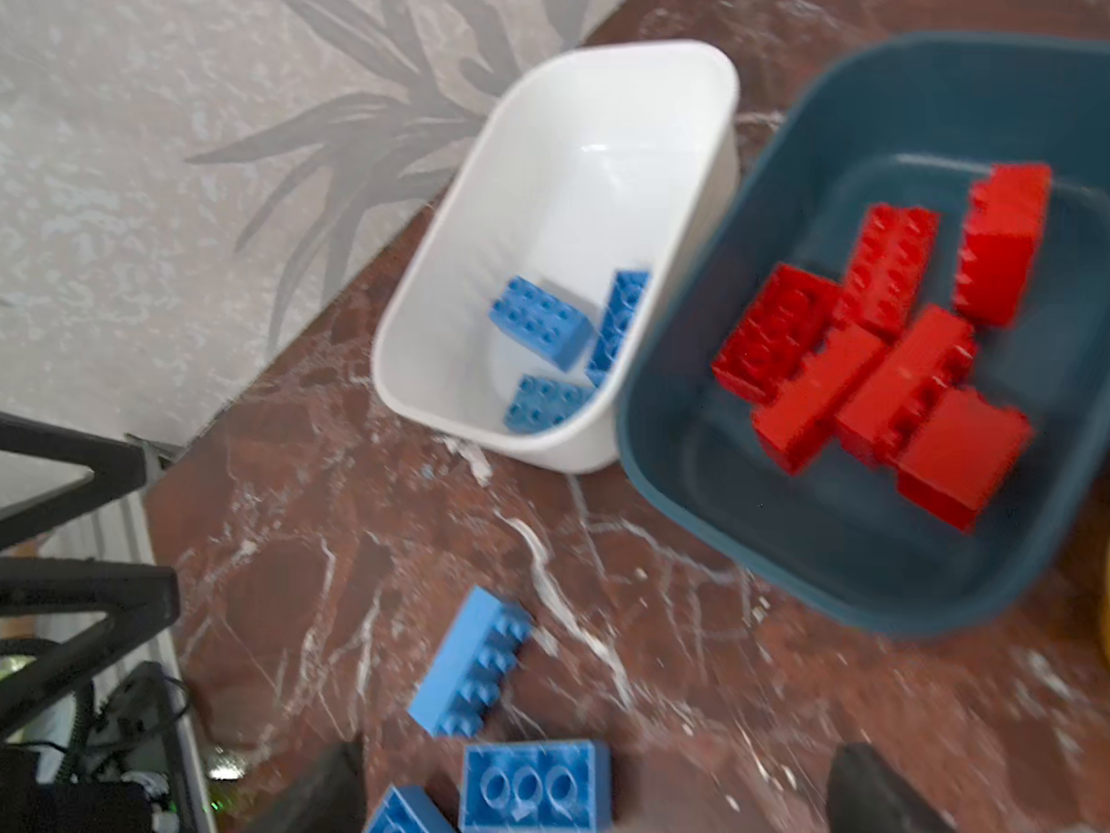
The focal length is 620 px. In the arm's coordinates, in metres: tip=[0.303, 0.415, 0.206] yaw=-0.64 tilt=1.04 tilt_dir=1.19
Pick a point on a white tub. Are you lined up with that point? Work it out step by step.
White tub: at (594, 186)
Going straight down, the gripper lands at: (775, 779)
Error right in the image ≈ -0.068 m
Error up in the image ≈ 0.339 m
Image right, in the arm's axes = (cos(yaw), sin(yaw)) = (cos(-0.64), sin(-0.64)) = (0.802, -0.597)
Image up, in the arm's axes = (-sin(yaw), cos(yaw)) = (0.597, 0.802)
Move = error right * image right + error up * image up = -0.068 * (0.802, -0.597) + 0.339 * (0.597, 0.802) = (0.148, 0.312) m
New position = tip + move = (0.303, 0.415) + (0.148, 0.312) = (0.451, 0.727) m
Distance to move = sqrt(0.148^2 + 0.312^2) = 0.345 m
Lined up (within 0.02 m)? 0.345 >= 0.02, so no
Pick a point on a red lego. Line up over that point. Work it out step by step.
Red lego: at (1008, 200)
Going straight down, the gripper lands at: (775, 779)
Error right in the image ≈ 0.127 m
Error up in the image ≈ 0.181 m
Image right, in the arm's axes = (cos(yaw), sin(yaw)) = (cos(-0.64), sin(-0.64)) = (0.802, -0.597)
Image up, in the arm's axes = (-sin(yaw), cos(yaw)) = (0.597, 0.802)
Move = error right * image right + error up * image up = 0.127 * (0.802, -0.597) + 0.181 * (0.597, 0.802) = (0.210, 0.069) m
New position = tip + move = (0.303, 0.415) + (0.210, 0.069) = (0.513, 0.484) m
Distance to move = sqrt(0.210^2 + 0.069^2) = 0.221 m
Lined up before moving (within 0.02 m)? 0.221 >= 0.02, so no
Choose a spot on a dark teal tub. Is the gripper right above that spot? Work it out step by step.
Dark teal tub: at (923, 109)
Going straight down, the gripper lands at: (775, 779)
Error right in the image ≈ 0.122 m
Error up in the image ≈ 0.274 m
Image right, in the arm's axes = (cos(yaw), sin(yaw)) = (cos(-0.64), sin(-0.64)) = (0.802, -0.597)
Image up, in the arm's axes = (-sin(yaw), cos(yaw)) = (0.597, 0.802)
Move = error right * image right + error up * image up = 0.122 * (0.802, -0.597) + 0.274 * (0.597, 0.802) = (0.261, 0.147) m
New position = tip + move = (0.303, 0.415) + (0.261, 0.147) = (0.564, 0.562) m
Distance to move = sqrt(0.261^2 + 0.147^2) = 0.300 m
Lined up (within 0.02 m)? 0.300 >= 0.02, so no
